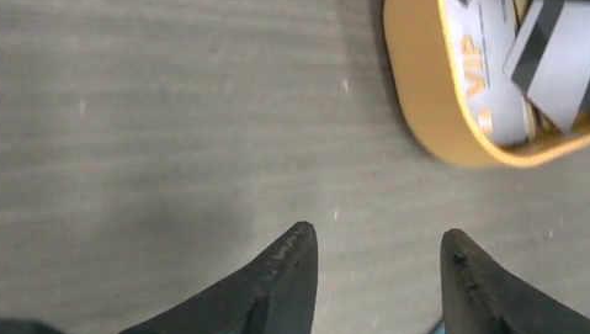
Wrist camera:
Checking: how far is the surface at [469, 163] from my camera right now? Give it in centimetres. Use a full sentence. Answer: The distance from the camera to the surface at [469, 163] is 21.8 centimetres.
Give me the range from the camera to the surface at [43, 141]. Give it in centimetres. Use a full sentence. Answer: The z-distance from the camera to the surface at [43, 141] is 17.2 centimetres.
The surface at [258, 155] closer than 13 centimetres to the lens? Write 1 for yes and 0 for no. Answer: 0
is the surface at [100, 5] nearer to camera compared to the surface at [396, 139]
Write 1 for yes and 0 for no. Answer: 1
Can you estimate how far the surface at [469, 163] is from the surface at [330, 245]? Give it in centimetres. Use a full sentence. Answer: The distance of the surface at [330, 245] from the surface at [469, 163] is about 6.8 centimetres.
